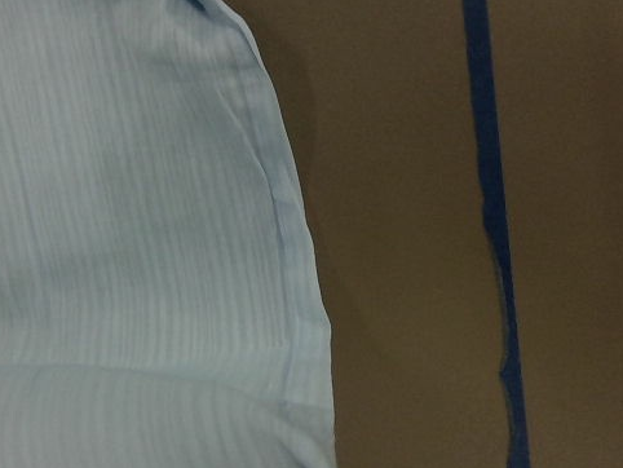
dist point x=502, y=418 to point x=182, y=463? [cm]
14.0 cm
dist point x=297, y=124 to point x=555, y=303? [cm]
13.3 cm
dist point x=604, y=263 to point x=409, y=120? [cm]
10.0 cm
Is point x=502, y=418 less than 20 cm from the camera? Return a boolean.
False
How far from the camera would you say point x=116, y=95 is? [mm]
269 mm
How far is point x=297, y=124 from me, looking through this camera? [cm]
26.4 cm
